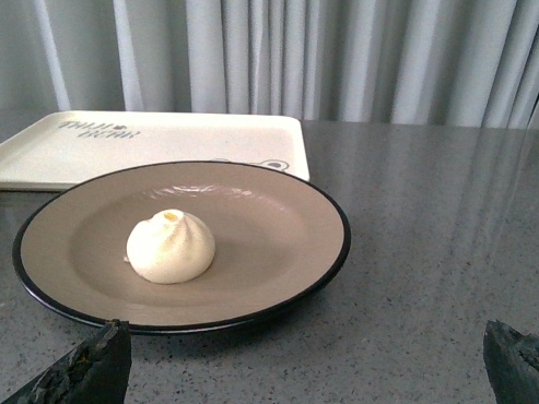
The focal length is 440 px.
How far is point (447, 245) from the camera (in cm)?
38.3
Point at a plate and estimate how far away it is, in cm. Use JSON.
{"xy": [280, 230], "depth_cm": 34.0}
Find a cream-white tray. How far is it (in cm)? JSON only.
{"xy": [73, 147], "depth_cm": 58.7}
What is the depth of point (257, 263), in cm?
31.2
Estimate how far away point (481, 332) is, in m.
0.287
